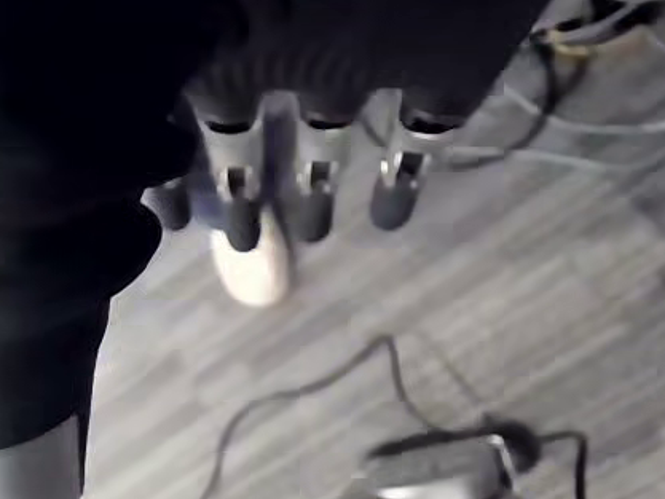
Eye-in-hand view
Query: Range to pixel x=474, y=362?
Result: 0.564 meters
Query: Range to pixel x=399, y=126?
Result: 0.122 meters
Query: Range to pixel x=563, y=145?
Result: 0.604 meters
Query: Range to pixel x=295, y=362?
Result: 0.646 meters
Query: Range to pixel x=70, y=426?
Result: 0.086 meters
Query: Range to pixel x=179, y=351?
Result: 0.699 meters
